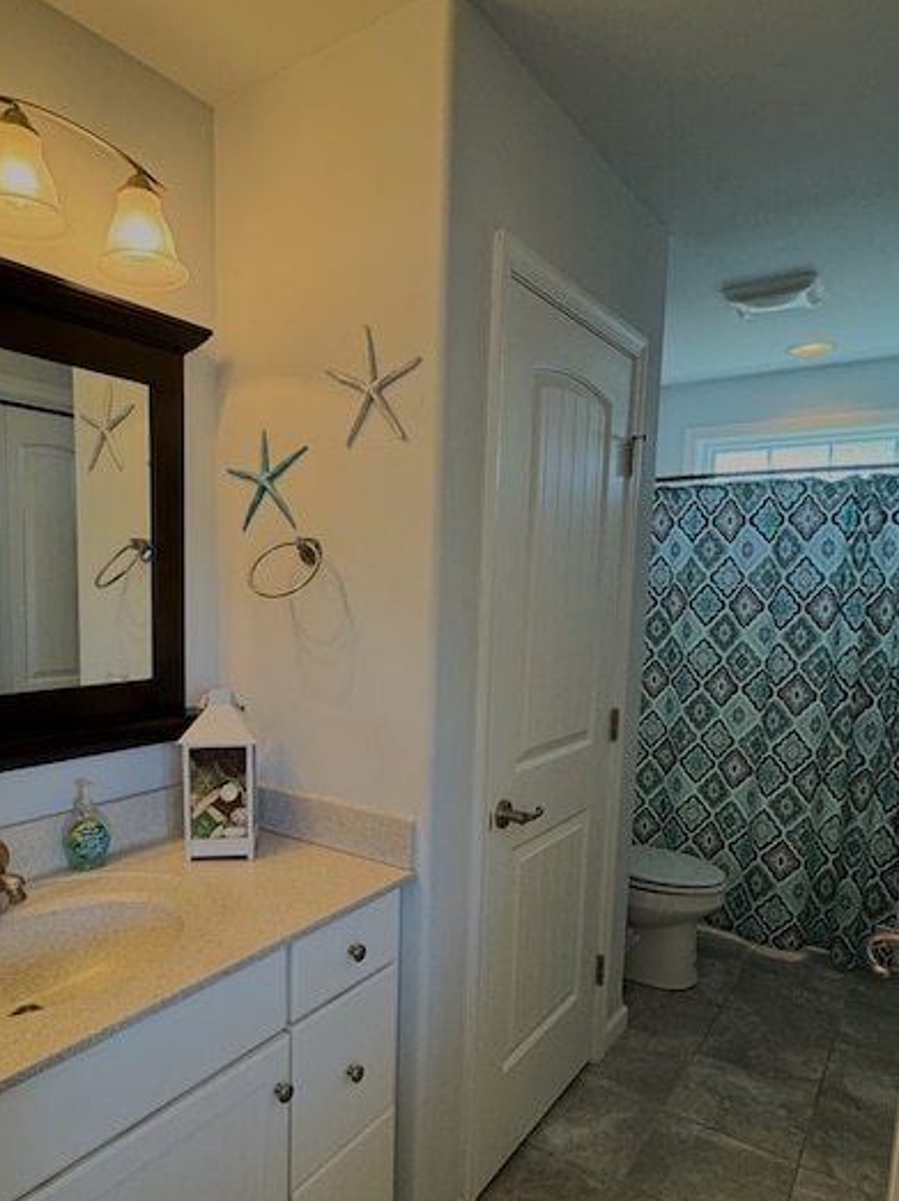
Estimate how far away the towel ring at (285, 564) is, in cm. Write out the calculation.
Opposite edges: (248, 568), (322, 568)
Physical size: about 15.3 cm
Size in the image = 322 - 248 = 74 px
Focal length: about 780 px
Distance from the camera = focal length * physical size / size in the image = 780 * 15.3 / 74 = 161.3 cm
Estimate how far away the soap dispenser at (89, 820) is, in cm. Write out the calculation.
Opposite edges: (81, 780), (81, 871)
Physical size: about 17.4 cm
Size in the image = 871 - 780 = 91 px
Distance from the camera = focal length * physical size / size in the image = 780 * 17.4 / 91 = 149.1 cm
